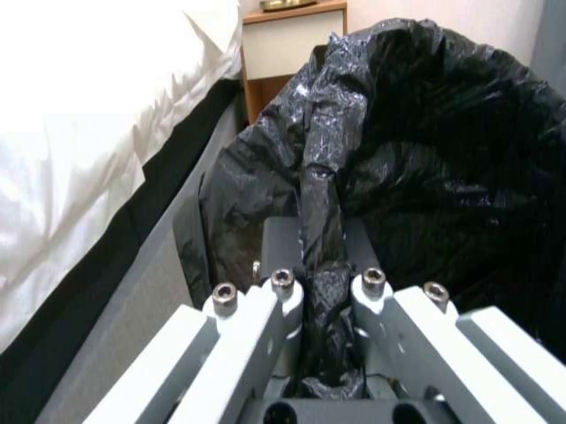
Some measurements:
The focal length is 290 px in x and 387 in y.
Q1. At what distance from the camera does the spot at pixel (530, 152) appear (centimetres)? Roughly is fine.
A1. 17 centimetres

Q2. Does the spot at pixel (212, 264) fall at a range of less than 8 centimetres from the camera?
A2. No

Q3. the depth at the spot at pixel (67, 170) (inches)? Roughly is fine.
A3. 14 inches

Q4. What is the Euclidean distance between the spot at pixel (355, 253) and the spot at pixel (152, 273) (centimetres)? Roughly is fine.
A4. 56 centimetres

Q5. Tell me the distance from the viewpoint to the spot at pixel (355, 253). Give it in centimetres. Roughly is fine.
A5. 11 centimetres

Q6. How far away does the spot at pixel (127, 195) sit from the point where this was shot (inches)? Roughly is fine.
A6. 18 inches

